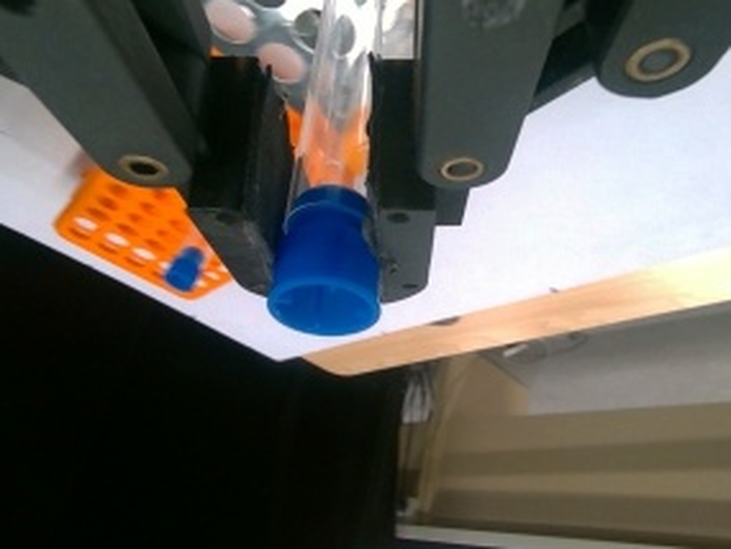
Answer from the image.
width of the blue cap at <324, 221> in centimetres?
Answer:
1.8
